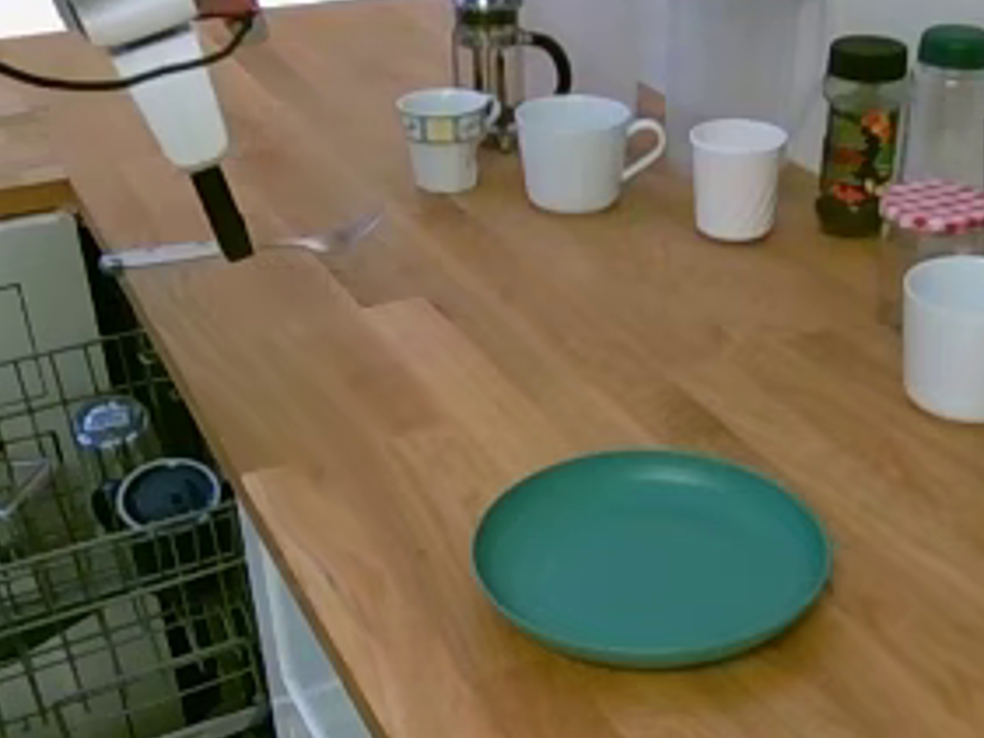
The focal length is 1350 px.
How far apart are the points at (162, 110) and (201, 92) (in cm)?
2.4
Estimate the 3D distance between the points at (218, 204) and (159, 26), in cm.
15.7
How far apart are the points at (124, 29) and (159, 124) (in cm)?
5.4
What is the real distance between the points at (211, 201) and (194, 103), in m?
0.12
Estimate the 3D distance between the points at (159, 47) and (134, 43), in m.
0.01
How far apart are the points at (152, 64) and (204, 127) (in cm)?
4.4
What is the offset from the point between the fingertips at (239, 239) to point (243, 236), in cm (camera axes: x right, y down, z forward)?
0.6, 0.0, -1.2
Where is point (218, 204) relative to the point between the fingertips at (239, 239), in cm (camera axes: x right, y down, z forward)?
-0.4, -1.7, -3.6
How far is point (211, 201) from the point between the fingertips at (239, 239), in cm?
4.4
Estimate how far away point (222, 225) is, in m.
0.92
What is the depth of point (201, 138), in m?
0.80
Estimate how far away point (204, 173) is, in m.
0.89
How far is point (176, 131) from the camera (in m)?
0.80
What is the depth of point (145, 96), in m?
0.78
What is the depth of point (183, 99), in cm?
78.9
